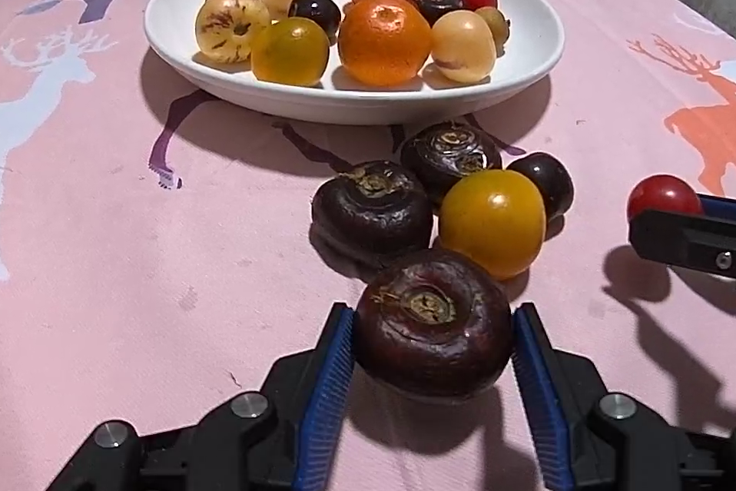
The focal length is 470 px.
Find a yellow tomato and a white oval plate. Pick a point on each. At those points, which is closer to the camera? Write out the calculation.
Yellow tomato: pixel (492, 219), depth ~ 15.0 cm
White oval plate: pixel (240, 91), depth ~ 17.9 cm
Depths: 15.0 < 17.9
Closer to the camera: yellow tomato
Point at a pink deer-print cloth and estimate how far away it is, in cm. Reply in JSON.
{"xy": [86, 243], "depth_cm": 14.8}
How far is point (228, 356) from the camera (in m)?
0.132
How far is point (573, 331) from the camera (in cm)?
15.9
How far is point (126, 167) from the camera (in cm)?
18.1
